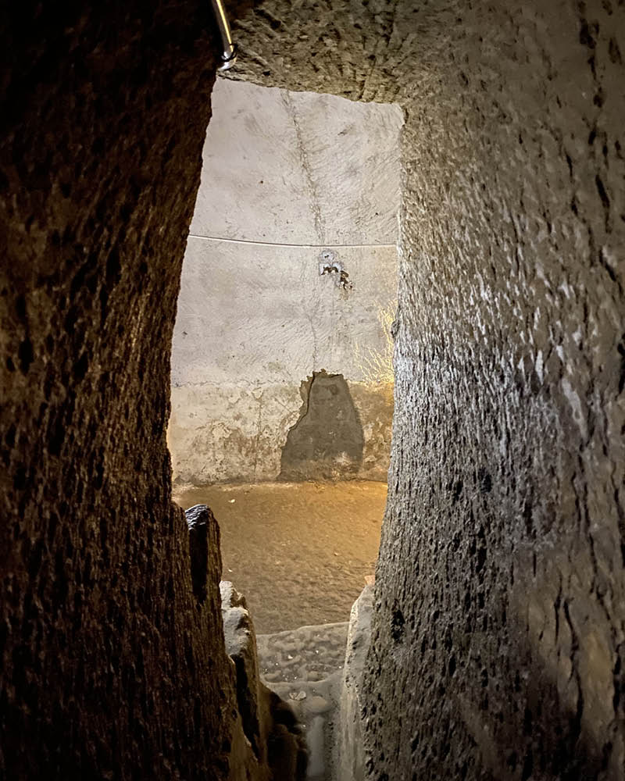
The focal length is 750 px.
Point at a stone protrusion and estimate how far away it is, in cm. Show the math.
Pixel: (202, 547)
Edge pixels: (201, 504), (203, 600)
Apparent size = sqrt((203 - 201)^2 + (600 - 504)^2) = 96 px
Actual size ≈ 27.0 cm
Distance = focal length * actual size / apparent size = 750 * 27.0 / 96 = 210.9 cm
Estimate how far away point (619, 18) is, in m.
1.543
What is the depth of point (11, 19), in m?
1.513
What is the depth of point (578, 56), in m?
1.590
